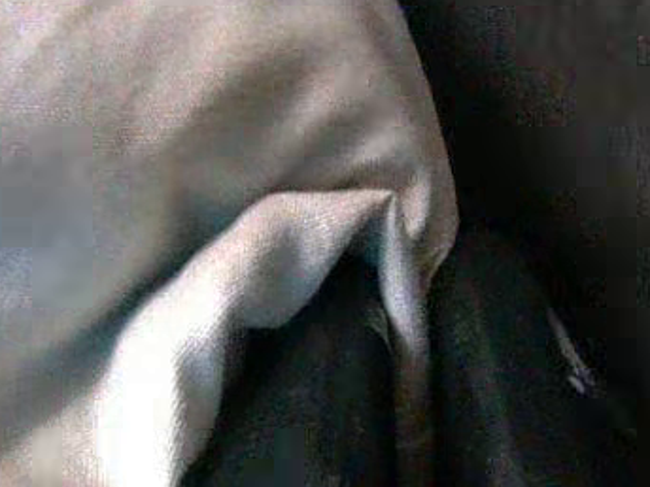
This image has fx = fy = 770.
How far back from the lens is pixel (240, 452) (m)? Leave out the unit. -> 0.066
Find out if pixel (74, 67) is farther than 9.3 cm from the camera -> no
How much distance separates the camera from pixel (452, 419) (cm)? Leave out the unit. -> 7.0
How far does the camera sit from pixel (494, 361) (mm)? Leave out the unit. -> 70
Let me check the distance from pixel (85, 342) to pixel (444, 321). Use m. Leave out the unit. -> 0.035
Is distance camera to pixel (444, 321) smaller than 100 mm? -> yes
